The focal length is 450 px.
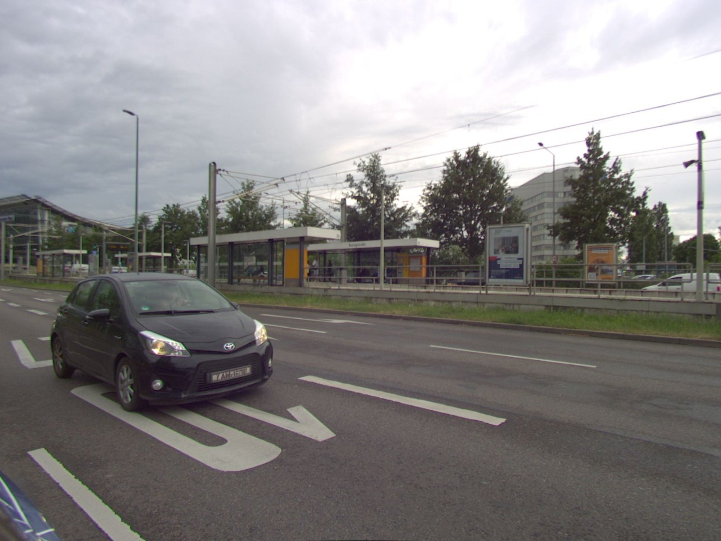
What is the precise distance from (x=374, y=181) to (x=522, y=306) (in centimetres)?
3712

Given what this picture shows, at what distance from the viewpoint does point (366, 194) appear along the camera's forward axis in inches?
1823

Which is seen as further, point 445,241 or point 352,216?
point 352,216

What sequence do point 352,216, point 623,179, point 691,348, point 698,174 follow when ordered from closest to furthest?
1. point 691,348
2. point 698,174
3. point 623,179
4. point 352,216

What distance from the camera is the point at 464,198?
124 ft

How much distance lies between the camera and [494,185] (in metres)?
40.5

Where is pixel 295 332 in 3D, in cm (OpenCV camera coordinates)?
(-162, 150, 1120)

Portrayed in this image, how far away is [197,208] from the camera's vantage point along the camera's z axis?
236 ft

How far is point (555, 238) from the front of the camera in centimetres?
3591

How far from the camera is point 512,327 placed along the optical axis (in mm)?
11187

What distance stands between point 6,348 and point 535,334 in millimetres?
11499

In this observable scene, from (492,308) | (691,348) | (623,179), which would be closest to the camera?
(691,348)

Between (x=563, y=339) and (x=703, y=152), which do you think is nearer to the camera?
(x=563, y=339)

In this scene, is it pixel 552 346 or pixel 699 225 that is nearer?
pixel 552 346

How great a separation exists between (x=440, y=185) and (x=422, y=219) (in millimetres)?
3726

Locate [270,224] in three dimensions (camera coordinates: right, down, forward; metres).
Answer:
(-12.78, -6.37, 64.25)

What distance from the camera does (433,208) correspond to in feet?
133

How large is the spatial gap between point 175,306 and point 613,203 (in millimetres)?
37210

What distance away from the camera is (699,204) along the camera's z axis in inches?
425

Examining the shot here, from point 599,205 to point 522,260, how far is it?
2470cm

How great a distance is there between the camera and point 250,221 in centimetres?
6036

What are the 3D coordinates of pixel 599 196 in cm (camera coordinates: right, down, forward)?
(1833, -553, 3425)

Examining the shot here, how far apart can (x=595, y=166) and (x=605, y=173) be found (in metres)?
0.96
